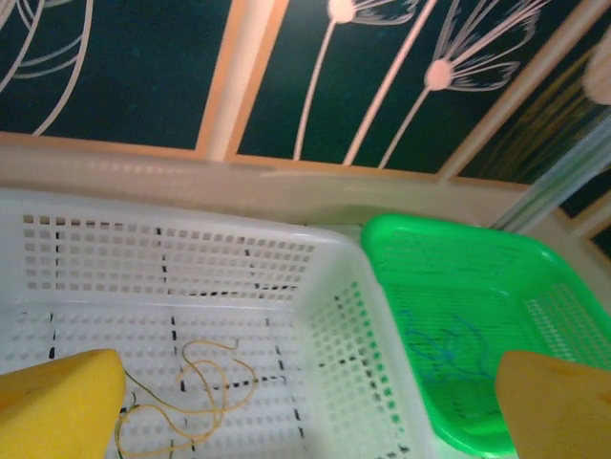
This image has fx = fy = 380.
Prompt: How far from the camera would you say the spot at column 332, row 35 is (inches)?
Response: The depth of the spot at column 332, row 35 is 13.0in.

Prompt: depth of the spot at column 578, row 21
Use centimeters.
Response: The distance between the lens and the spot at column 578, row 21 is 40.8cm.

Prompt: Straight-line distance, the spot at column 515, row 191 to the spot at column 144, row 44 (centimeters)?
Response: Measured in 3D, the distance from the spot at column 515, row 191 to the spot at column 144, row 44 is 64.2cm.

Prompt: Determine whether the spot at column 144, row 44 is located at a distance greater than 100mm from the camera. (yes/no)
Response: Yes.

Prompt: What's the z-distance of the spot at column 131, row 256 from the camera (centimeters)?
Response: Seen from the camera, the spot at column 131, row 256 lies at a depth of 33.6cm.

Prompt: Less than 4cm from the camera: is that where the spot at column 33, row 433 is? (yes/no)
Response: No.

